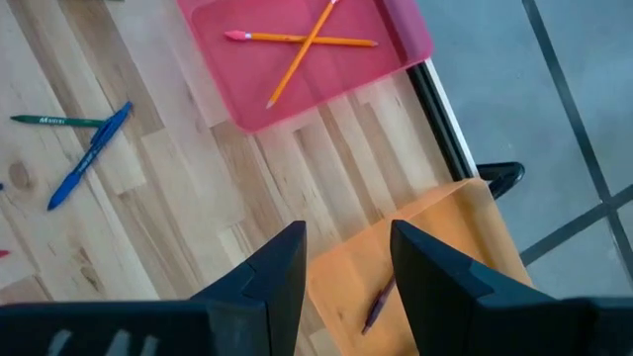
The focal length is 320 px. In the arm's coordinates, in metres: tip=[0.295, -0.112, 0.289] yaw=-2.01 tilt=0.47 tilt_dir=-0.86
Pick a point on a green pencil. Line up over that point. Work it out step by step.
Green pencil: at (43, 120)
Going straight down, the gripper lands at: (281, 210)
Error right in the image: about -0.259 m
Error up in the image: about 0.096 m
Image right, in the arm's axes = (cos(yaw), sin(yaw)) = (cos(-2.01), sin(-2.01)) = (-0.425, -0.905)
Image up, in the arm's axes = (-sin(yaw), cos(yaw)) = (0.905, -0.425)
Move = error right * image right + error up * image up = -0.259 * (-0.425, -0.905) + 0.096 * (0.905, -0.425) = (0.197, 0.194) m
New position = tip + move = (0.295, -0.112) + (0.197, 0.194) = (0.492, 0.082) m
Length of the move = sqrt(0.197^2 + 0.194^2) = 0.276 m
Lined up before moving (within 0.02 m)? 0.276 >= 0.02, so no
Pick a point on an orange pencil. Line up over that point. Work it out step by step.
Orange pencil: at (311, 39)
Going straight down, the gripper lands at: (281, 210)
Error right in the image: about 0.031 m
Error up in the image: about 0.217 m
Image right, in the arm's axes = (cos(yaw), sin(yaw)) = (cos(-2.01), sin(-2.01)) = (-0.425, -0.905)
Image up, in the arm's axes = (-sin(yaw), cos(yaw)) = (0.905, -0.425)
Move = error right * image right + error up * image up = 0.031 * (-0.425, -0.905) + 0.217 * (0.905, -0.425) = (0.183, -0.120) m
New position = tip + move = (0.295, -0.112) + (0.183, -0.120) = (0.478, -0.232) m
Length of the move = sqrt(0.183^2 + (-0.120)^2) = 0.219 m
Lined up before moving (within 0.02 m)? 0.219 >= 0.02, so no
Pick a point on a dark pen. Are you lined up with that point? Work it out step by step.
Dark pen: at (381, 298)
Going straight down, the gripper lands at: (281, 210)
Error right in the image: about 0.133 m
Error up in the image: about -0.116 m
Image right, in the arm's axes = (cos(yaw), sin(yaw)) = (cos(-2.01), sin(-2.01)) = (-0.425, -0.905)
Image up, in the arm's axes = (-sin(yaw), cos(yaw)) = (0.905, -0.425)
Move = error right * image right + error up * image up = 0.133 * (-0.425, -0.905) + (-0.116) * (0.905, -0.425) = (-0.162, -0.071) m
New position = tip + move = (0.295, -0.112) + (-0.162, -0.071) = (0.133, -0.183) m
Length of the move = sqrt((-0.162)^2 + (-0.071)^2) = 0.177 m
Lined up (within 0.02 m)? 0.177 >= 0.02, so no
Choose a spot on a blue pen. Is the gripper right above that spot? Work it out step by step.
Blue pen: at (106, 132)
Going straight down, the gripper lands at: (281, 210)
Error right in the image: about -0.197 m
Error up in the image: about 0.086 m
Image right, in the arm's axes = (cos(yaw), sin(yaw)) = (cos(-2.01), sin(-2.01)) = (-0.425, -0.905)
Image up, in the arm's axes = (-sin(yaw), cos(yaw)) = (0.905, -0.425)
Move = error right * image right + error up * image up = -0.197 * (-0.425, -0.905) + 0.086 * (0.905, -0.425) = (0.162, 0.142) m
New position = tip + move = (0.295, -0.112) + (0.162, 0.142) = (0.457, 0.030) m
Length of the move = sqrt(0.162^2 + 0.142^2) = 0.215 m
Lined up (within 0.02 m)? 0.215 >= 0.02, so no
